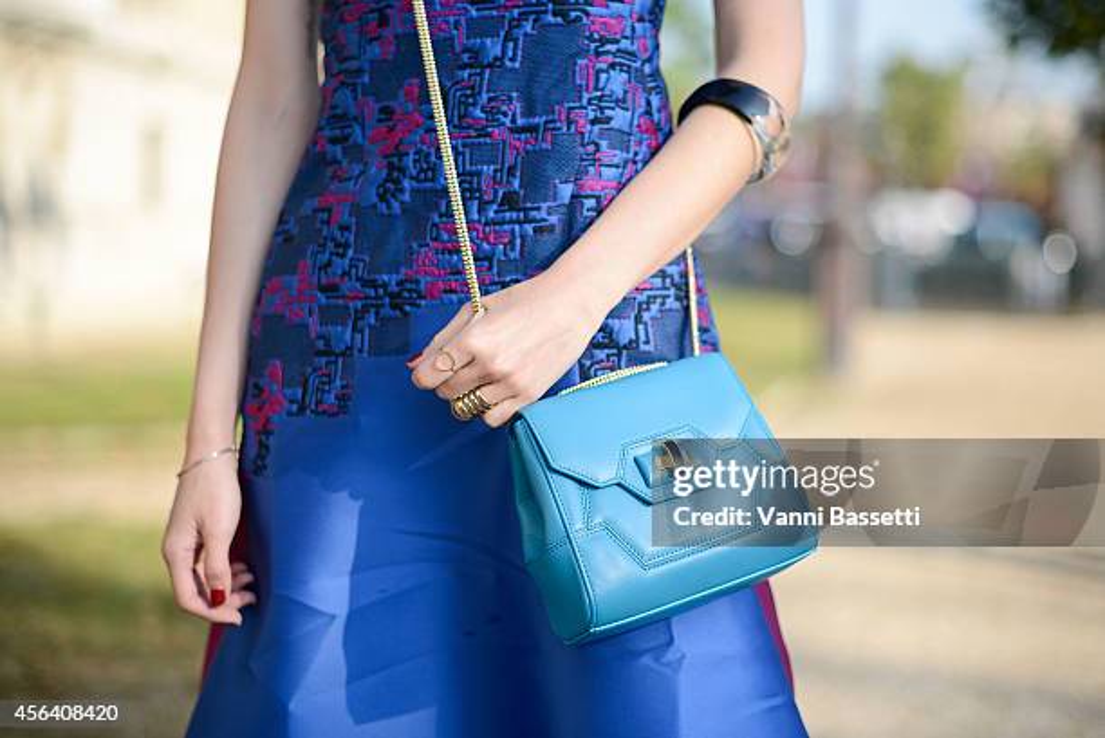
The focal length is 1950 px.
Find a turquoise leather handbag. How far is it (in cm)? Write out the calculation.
Location: (629, 502)
Edges: (535, 578), (755, 412)
Span in pixels = sqrt((755 - 535)^2 + (578 - 412)^2) = 276 px
Physical span: about 18.6 cm
Depth = focal length * physical span / span in pixels = 1950 * 18.6 / 276 = 131.4 cm
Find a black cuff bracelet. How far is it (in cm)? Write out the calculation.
Location: (752, 114)
Edges: (708, 82), (786, 152)
Span in pixels = sqrt((786 - 708)^2 + (152 - 82)^2) = 105 px
Physical span: about 7.5 cm
Depth = focal length * physical span / span in pixels = 1950 * 7.5 / 105 = 139.3 cm
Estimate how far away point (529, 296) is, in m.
1.308
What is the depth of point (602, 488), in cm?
131.1
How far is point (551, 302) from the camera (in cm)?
130.7
